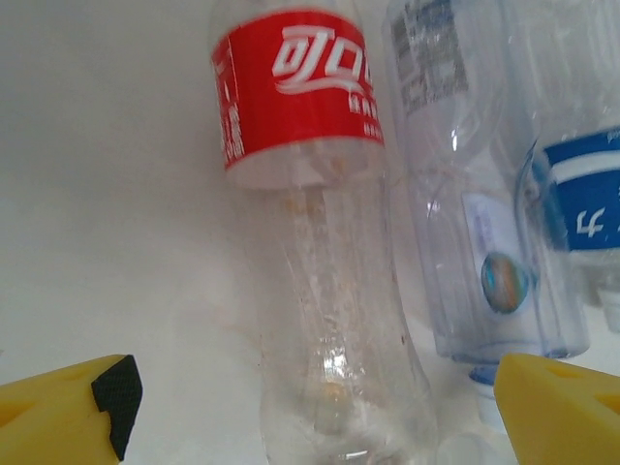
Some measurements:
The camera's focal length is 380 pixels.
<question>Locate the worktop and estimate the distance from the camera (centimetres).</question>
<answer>[98, 194], 16.9 cm</answer>
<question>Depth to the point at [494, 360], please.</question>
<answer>15.4 cm</answer>
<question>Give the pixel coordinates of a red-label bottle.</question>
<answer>[301, 92]</answer>
